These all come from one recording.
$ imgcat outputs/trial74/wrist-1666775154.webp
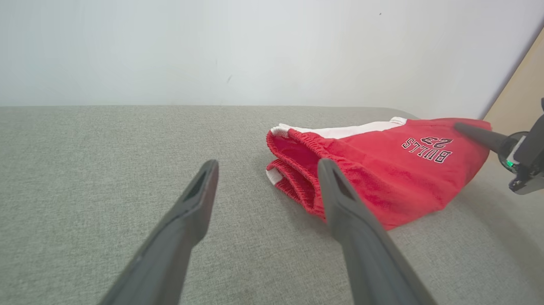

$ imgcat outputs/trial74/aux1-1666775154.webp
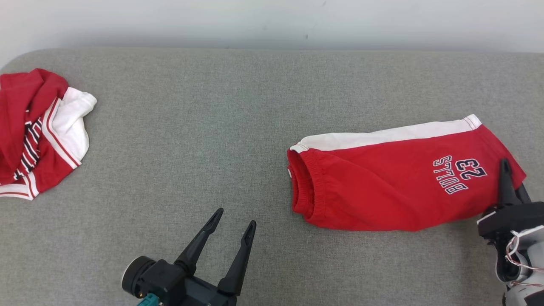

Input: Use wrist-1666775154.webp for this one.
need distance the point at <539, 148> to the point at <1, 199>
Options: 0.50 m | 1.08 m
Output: 0.50 m
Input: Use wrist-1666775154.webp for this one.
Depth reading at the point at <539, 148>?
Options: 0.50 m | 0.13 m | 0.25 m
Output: 0.25 m
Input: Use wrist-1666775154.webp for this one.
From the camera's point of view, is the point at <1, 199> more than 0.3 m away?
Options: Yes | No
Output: No
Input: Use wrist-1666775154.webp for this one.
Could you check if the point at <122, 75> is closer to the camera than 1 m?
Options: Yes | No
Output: Yes
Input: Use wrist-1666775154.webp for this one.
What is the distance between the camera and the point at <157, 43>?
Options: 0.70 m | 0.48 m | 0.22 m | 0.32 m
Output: 0.48 m
